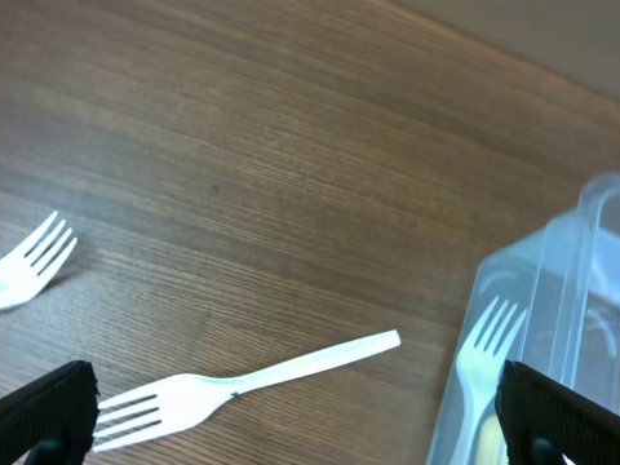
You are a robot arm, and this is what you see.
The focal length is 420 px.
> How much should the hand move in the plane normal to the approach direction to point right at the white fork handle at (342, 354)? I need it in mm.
Go 26 mm right and 96 mm down.
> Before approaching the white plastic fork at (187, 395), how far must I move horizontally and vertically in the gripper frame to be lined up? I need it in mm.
You'd move 57 mm left and 99 mm down.
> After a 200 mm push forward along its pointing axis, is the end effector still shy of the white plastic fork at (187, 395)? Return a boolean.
False
